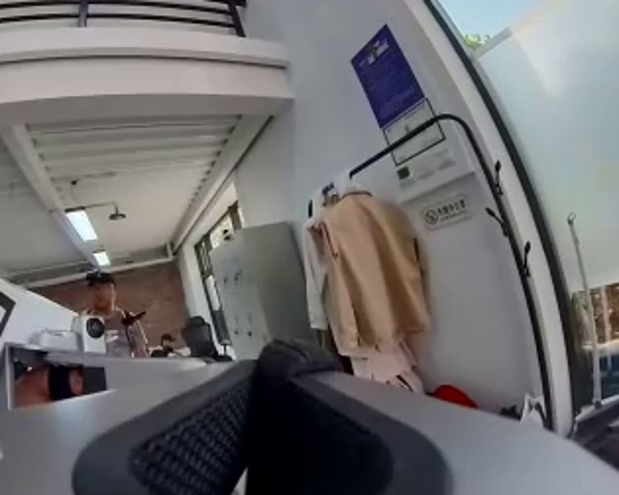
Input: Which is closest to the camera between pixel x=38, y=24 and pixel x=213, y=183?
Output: pixel x=38, y=24
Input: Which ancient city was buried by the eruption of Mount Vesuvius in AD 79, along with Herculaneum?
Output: Pompeii
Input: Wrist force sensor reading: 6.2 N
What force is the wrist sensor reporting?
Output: The wrist sensor is reporting a force of 6.2 N.
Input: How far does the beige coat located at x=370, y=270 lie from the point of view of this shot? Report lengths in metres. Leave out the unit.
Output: 1.38
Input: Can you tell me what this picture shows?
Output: It shows a tilted view of a bright indoor space with clothes hanging on a black rack, a white wall with a blue poster, and a person in a dark cap in the background.
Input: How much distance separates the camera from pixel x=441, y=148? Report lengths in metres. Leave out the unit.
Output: 1.26
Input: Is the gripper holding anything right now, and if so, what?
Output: Nothing that I can see
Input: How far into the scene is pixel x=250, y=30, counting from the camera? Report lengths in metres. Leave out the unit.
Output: 2.32
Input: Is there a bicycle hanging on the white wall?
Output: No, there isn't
